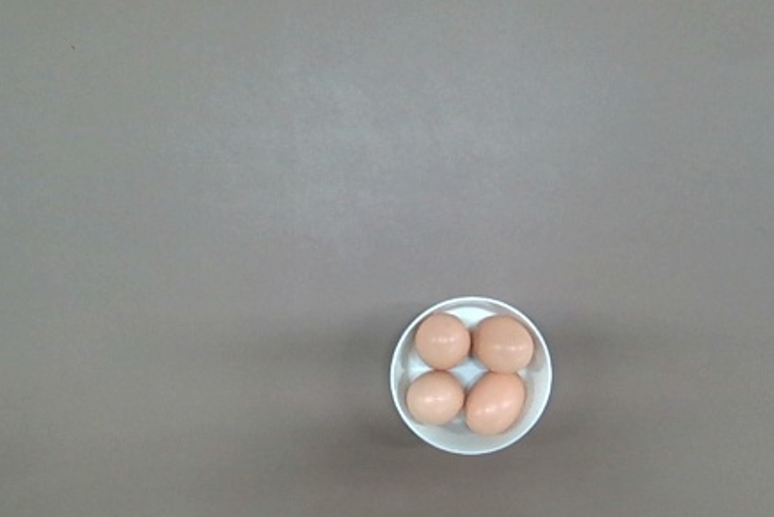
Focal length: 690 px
Query: Hmm, which would you say is smaller in real life, the white bowl at <457, 437> or the brown egg at <496, 400>?
A. the brown egg B. the white bowl
Result: A
Query: Is the topmost egg at <441, 334> less broad than 20 mm?
A. No B. Yes
Result: A
Query: Which direction on screen, down or up, brings the white bowl at <457, 437> to the topmost egg at <441, 334>?
A. up B. down
Result: A
